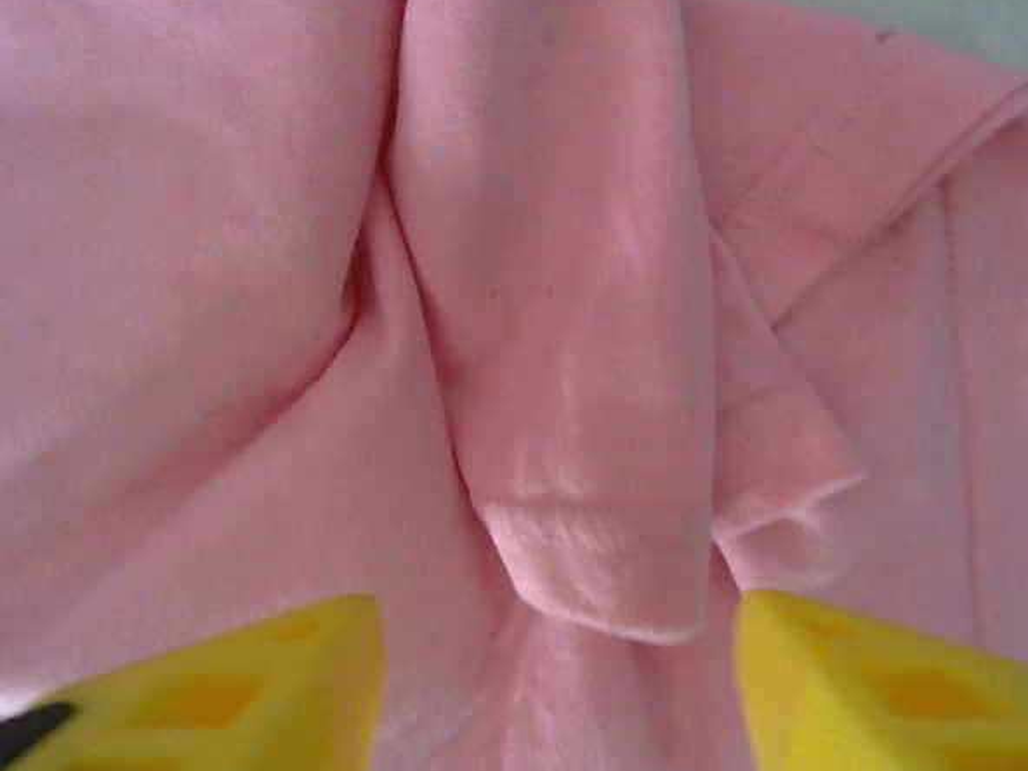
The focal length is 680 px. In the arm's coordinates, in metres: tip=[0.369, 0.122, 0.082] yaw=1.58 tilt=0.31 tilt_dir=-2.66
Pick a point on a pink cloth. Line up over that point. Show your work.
Pink cloth: at (542, 299)
Where the gripper would land: (600, 468)
Offset right in the image: about -0.012 m
Offset up in the image: about 0.040 m
Image right, in the arm's axes = (cos(yaw), sin(yaw)) = (cos(1.58), sin(1.58)) = (-0.009, 1.000)
Image up, in the arm's axes = (-sin(yaw), cos(yaw)) = (-1.000, -0.009)
Move = offset right * image right + offset up * image up = -0.012 * (-0.009, 1.000) + 0.040 * (-1.000, -0.009) = (-0.040, -0.012) m
Target = tip + move = (0.369, 0.122) + (-0.040, -0.012) = (0.329, 0.110) m
Length of the move = sqrt((-0.040)^2 + (-0.012)^2) = 0.042 m
Lined up already (within 0.02 m)? 0.042 >= 0.02, so no
